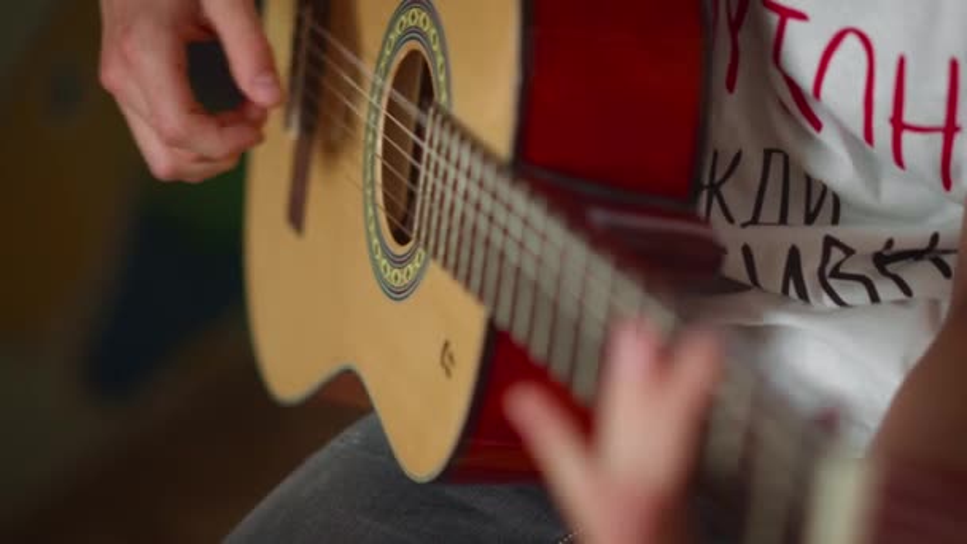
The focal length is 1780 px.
The nearer to the camera, of the sound hole and the fretboard at [525, 260], is the fretboard.
End to end, the sound hole spans about 9 cm.
A straight line from the fretboard at [525, 260] to the sound hole at [404, 142] would be 15 cm long.
